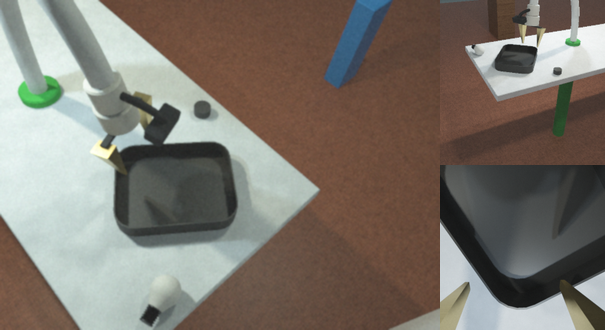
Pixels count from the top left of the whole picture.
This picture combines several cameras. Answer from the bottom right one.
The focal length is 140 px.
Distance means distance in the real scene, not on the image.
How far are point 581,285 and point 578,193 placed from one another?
127mm

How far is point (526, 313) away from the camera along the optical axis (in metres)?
0.217

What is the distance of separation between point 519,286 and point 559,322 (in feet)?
0.281

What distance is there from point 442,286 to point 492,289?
9.6 cm

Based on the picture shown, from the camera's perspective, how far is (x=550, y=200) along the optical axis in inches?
7.03

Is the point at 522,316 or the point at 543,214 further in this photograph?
the point at 522,316

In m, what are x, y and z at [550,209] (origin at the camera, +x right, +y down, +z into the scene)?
(0.036, -0.049, 0.181)

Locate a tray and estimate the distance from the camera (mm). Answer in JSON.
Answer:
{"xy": [529, 223], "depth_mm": 185}

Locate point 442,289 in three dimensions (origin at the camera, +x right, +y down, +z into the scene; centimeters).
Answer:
(-12.6, 6.6, 21.3)

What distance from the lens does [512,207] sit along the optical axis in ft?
0.595

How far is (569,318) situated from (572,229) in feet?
0.442

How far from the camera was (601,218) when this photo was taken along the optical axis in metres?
0.182

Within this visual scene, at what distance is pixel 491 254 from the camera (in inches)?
7.70

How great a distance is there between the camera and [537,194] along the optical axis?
0.177m

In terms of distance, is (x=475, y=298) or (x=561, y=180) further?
(x=475, y=298)

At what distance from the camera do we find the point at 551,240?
189 mm

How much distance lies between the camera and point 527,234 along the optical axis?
188 millimetres

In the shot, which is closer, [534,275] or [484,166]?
[484,166]
